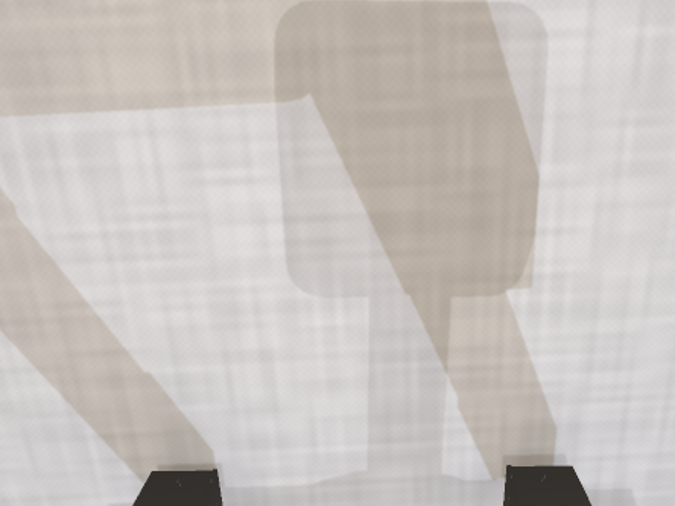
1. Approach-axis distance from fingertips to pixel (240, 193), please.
about 0.2 in
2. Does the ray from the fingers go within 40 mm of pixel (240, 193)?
no
